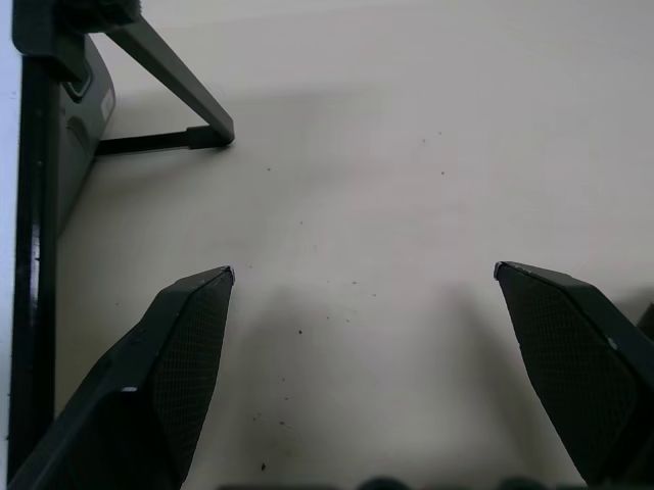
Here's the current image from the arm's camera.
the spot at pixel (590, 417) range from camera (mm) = 67
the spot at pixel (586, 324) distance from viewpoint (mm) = 67
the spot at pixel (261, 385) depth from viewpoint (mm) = 105
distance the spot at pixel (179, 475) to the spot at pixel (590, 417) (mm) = 70
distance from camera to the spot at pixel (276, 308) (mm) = 119
